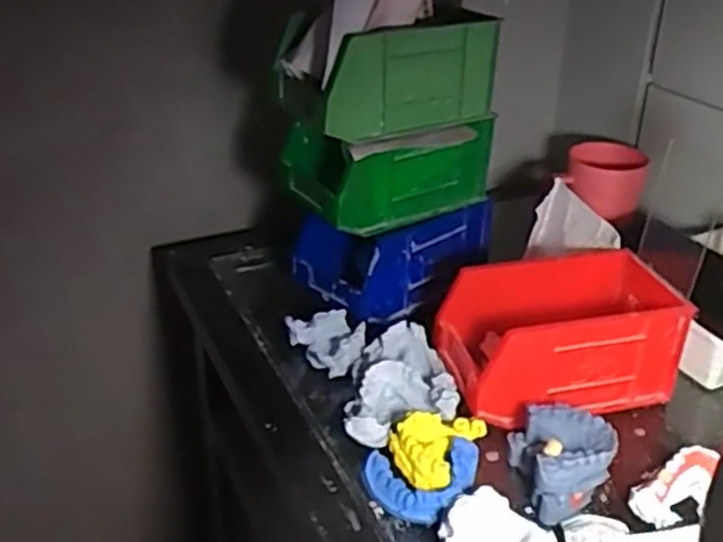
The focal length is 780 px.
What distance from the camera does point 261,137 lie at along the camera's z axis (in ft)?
2.68

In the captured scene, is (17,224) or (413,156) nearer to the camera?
(413,156)

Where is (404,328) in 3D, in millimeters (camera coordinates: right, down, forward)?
(34, 46, 626)

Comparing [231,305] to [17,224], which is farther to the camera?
[17,224]

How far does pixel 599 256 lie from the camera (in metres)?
0.62

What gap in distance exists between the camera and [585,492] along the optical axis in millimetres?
499

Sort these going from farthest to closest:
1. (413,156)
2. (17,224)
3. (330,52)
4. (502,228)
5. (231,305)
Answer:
(502,228) → (17,224) → (231,305) → (413,156) → (330,52)

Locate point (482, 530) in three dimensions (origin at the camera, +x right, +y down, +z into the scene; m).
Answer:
(0.072, 0.154, 0.464)

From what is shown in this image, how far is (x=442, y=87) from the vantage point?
0.62 m

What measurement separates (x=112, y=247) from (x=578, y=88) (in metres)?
0.57

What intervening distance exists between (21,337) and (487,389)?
0.54 metres

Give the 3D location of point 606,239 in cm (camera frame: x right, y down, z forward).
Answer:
(21.0, -2.7, 66.0)

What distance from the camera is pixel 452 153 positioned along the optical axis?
2.213ft

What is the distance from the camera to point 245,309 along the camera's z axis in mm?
712

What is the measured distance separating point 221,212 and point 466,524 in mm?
507

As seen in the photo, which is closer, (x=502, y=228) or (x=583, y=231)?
(x=583, y=231)

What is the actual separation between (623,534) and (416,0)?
1.317 feet

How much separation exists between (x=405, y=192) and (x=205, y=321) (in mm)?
219

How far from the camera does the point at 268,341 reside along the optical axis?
66.5cm

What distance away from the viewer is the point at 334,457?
55.5 centimetres

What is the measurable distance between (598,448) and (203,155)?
0.51 meters

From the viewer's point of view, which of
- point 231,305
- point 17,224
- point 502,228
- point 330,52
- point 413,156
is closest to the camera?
point 330,52

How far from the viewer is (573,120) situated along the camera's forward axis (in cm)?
95.1
